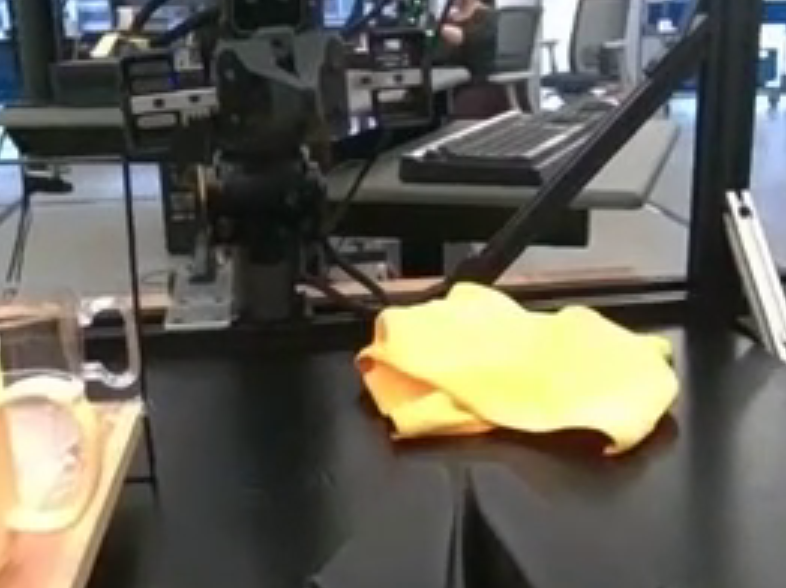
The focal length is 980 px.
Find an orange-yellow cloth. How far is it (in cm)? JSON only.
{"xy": [517, 367], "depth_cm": 58.8}
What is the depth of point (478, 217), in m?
0.966
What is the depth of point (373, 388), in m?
0.607
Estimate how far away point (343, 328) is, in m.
0.740
